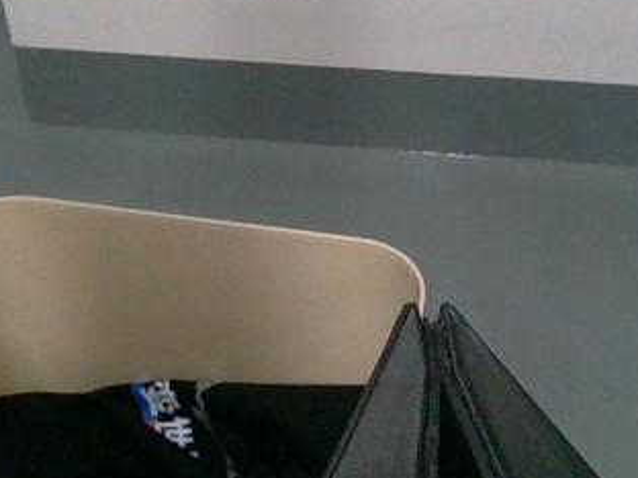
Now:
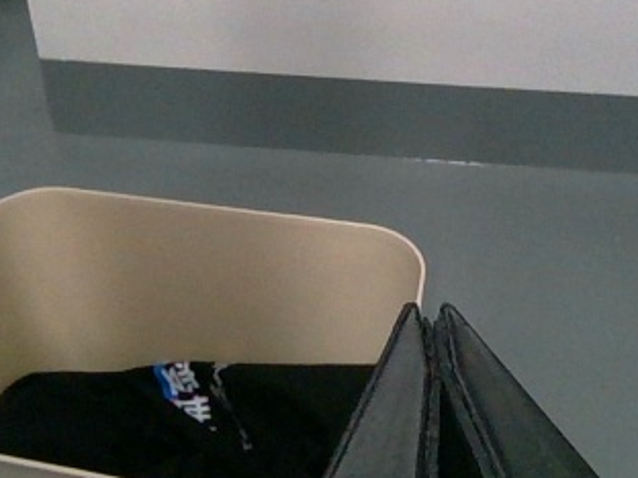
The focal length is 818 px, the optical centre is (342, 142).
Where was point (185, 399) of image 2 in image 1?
[165, 420]
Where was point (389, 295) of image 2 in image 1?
[383, 312]
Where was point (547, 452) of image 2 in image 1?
on the gripper
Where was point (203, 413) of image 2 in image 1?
[185, 436]
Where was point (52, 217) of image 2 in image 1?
[17, 228]
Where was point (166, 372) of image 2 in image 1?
[145, 391]
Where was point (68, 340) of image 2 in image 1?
[38, 358]
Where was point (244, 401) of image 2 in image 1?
[228, 425]
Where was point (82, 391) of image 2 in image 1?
[53, 415]
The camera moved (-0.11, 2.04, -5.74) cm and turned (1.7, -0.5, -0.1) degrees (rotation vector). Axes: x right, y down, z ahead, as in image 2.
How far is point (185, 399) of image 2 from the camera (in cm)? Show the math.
Same point in image 1: (165, 420)
Lens distortion: small
Corrected for the turn = (165, 420) rotated by (-1.7, 0.5, 0.1) degrees = (170, 447)
Disparity in y = 447 - 399 = 48 px
Pixels from centre = 447 - 142 = 305 px
Depth = (focal length × move down - pixels from centre × move ahead) / disparity = (818 × 2.04 - 305 × (-5.74)) / 48 = (1668.72 - (-1750.7)) / 48 = 3419.42 / 48 = 71.2 cm
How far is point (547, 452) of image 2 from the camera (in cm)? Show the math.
Same point in image 1: it moves with the camera, so can't triangulate
Estimated depth ≈ 7.2 cm
